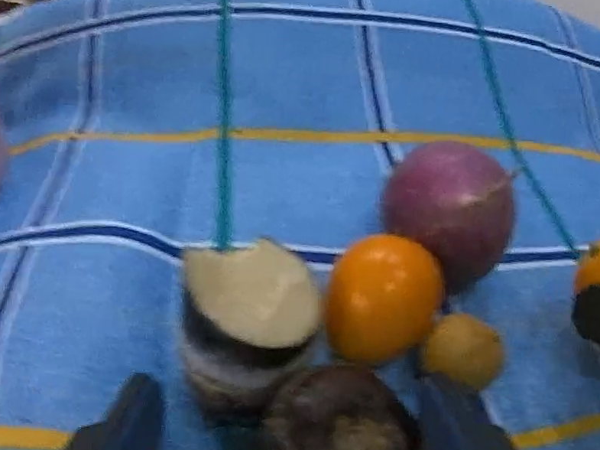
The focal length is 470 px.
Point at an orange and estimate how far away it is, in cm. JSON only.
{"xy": [384, 289], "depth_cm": 13.0}
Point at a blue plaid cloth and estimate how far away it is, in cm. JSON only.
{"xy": [10, 345], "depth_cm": 12.3}
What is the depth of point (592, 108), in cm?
25.6
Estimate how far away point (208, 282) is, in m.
0.11
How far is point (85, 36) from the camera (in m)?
0.23
